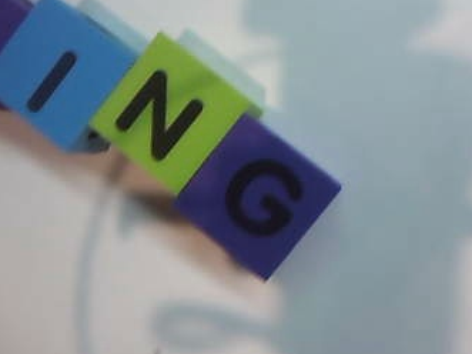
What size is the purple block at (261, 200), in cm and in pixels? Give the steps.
Actual size ~ 4.9 cm
Opposite edges: (209, 158), (303, 234)
Size in pixels = sqrt((303 - 209)**2 + (234 - 158)**2) = 121 px
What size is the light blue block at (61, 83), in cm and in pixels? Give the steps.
Actual size ~ 5.0 cm
Opposite edges: (33, 123), (102, 28)
Size in pixels = sqrt((102 - 33)**2 + (123 - 28)**2) = 117 px
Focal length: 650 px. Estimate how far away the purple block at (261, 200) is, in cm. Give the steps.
Depth = focal length * actual size / size in pixels = 650 * 4.9 / 121 = 26.3 cm
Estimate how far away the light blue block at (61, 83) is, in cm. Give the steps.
Depth = focal length * actual size / size in pixels = 650 * 5.0 / 117 = 27.8 cm
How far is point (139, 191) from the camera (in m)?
0.320
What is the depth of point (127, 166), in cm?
32.1
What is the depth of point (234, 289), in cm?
31.2
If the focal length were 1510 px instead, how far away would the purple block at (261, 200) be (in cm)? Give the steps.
Depth = focal length * actual size / size in pixels = 1510 * 4.9 / 121 = 61.1 cm
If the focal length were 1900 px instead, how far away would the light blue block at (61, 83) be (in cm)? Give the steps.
Depth = focal length * actual size / size in pixels = 1900 * 5.0 / 117 = 81.2 cm
